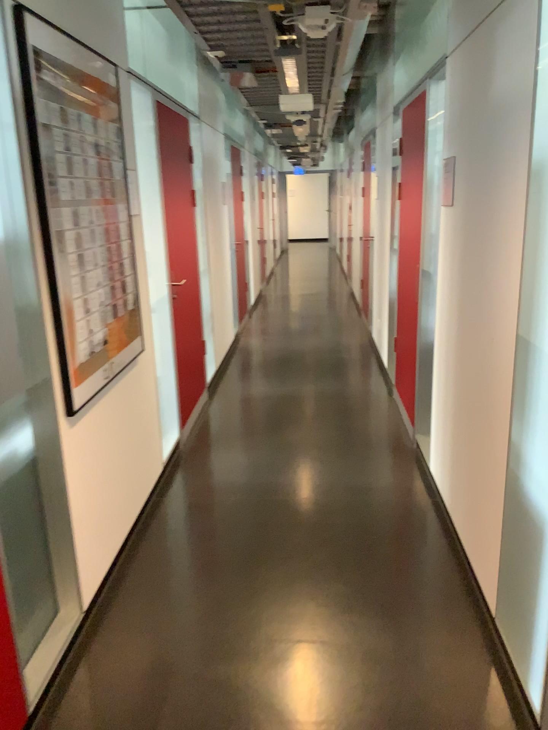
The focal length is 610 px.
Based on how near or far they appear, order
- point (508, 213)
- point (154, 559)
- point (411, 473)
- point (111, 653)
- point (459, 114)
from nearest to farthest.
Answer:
point (508, 213) → point (111, 653) → point (459, 114) → point (154, 559) → point (411, 473)

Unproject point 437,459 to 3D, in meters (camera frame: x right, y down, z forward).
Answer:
(0.87, 0.54, 3.22)

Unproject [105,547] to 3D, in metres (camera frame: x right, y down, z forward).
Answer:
(-0.70, 0.79, 2.53)

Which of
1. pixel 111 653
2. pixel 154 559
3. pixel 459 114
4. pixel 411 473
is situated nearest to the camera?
pixel 111 653

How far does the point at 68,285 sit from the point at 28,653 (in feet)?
3.93

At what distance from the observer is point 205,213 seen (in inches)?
191

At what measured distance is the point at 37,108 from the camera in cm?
188

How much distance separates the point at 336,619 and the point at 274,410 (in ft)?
7.88

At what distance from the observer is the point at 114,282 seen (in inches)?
100

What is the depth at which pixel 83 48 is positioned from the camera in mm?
2275

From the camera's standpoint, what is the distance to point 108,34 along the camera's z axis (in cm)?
259

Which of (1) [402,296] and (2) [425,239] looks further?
(1) [402,296]

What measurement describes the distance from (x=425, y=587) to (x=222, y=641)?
856 mm

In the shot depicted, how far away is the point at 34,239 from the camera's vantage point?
75.4 inches

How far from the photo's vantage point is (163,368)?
3.43m

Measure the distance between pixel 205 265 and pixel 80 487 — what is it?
9.36 ft

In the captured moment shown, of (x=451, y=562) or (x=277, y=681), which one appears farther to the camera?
(x=451, y=562)

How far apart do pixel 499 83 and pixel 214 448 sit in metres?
2.75

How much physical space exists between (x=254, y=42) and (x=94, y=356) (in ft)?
6.74

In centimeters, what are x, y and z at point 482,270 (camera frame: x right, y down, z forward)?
(79, -32, 228)

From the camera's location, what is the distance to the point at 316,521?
3.03 m

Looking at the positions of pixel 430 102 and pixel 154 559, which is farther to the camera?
pixel 430 102

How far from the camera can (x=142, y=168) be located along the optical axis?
3.23 meters
